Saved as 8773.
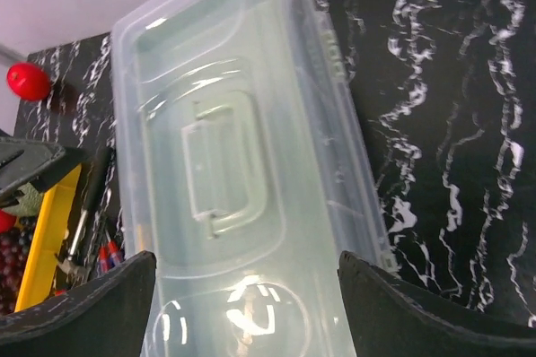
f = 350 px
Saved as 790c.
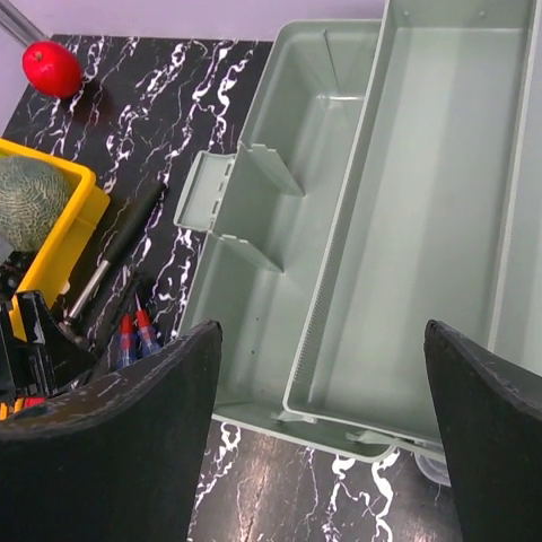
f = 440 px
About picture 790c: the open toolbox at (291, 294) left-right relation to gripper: Left.
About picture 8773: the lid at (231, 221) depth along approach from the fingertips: 90 mm.
